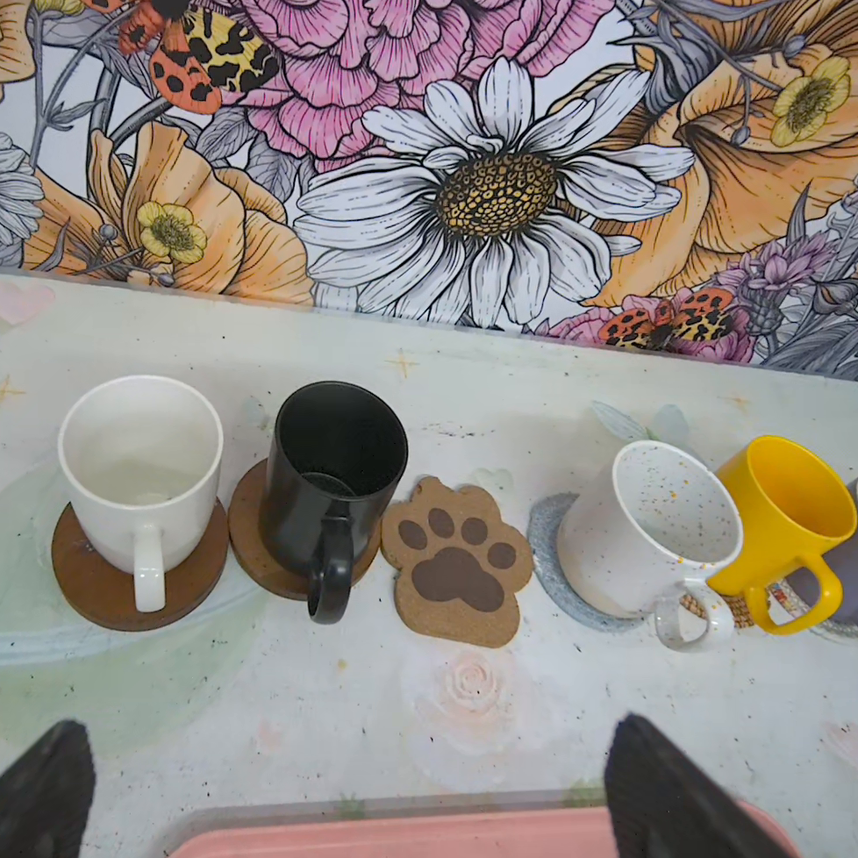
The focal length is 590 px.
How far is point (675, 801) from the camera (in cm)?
7.7
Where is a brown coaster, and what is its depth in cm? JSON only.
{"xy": [96, 586], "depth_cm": 36.4}
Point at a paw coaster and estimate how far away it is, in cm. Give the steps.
Location: (459, 554)
Edge pixels: (437, 637), (470, 486)
Size in pixels = √((470 - 437)² + (637 - 486)²) = 155 px
True size ≈ 11.9 cm
Depth = focal length × true size / size in pixels = 590 × 11.9 / 155 = 45.3 cm
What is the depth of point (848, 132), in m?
0.502
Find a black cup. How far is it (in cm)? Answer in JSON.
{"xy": [336, 447], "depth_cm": 40.0}
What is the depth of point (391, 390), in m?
0.530
